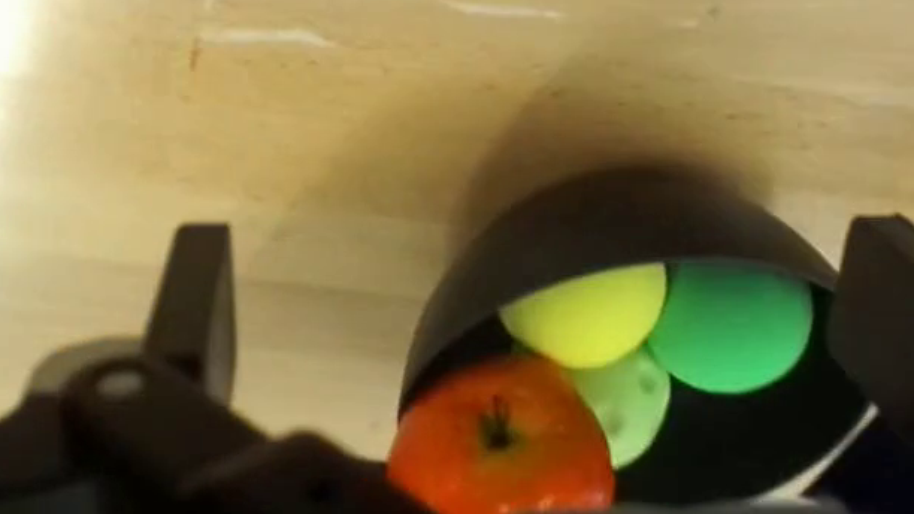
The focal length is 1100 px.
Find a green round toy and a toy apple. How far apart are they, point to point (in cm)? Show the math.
Green round toy: at (735, 319), depth ≈ 37.9 cm
Toy apple: at (496, 456), depth ≈ 35.3 cm
Gap across the image ≈ 9.5 cm
Depth gap = 37.9 − 35.3 = 2.6 cm
Straight-line distance = √(gap across the image² + depth gap²) = √(9.5² + 2.6²) = 9.8 cm
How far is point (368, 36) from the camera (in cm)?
35.1
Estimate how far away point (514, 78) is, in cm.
36.5
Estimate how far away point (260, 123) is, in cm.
37.8
